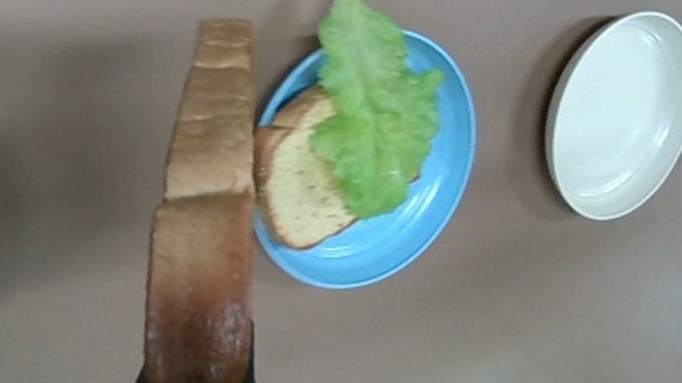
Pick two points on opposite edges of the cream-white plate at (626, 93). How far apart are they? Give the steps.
True size ≈ 19.6 cm
Edges: (587, 215), (654, 13)
Size in pixels = √((654 − 587)² + (215 − 13)²) = 213 px
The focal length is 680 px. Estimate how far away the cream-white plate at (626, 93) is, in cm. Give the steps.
Distance = focal length × true size / size in pixels = 680 × 19.6 / 213 = 62.6 cm
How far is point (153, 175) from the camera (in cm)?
45.2
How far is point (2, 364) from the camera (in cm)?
43.4
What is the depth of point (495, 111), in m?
0.577
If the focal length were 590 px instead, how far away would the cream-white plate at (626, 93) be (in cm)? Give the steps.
Distance = focal length × true size / size in pixels = 590 × 19.6 / 213 = 54.3 cm
